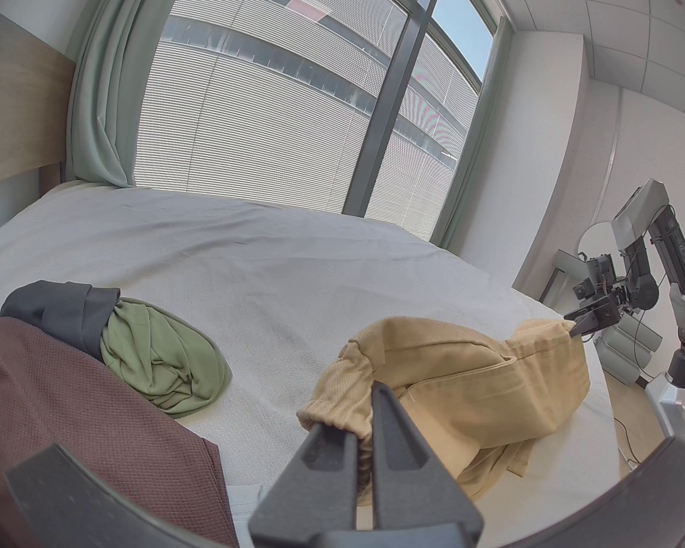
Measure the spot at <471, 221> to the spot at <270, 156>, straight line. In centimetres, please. 181.6 cm.
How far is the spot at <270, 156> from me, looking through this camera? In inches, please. 43.1 in.
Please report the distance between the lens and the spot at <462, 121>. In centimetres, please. 162.6 cm.
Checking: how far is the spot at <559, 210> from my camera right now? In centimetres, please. 168.7 cm.
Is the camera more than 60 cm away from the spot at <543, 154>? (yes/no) Yes.
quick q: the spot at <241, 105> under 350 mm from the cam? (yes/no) No.
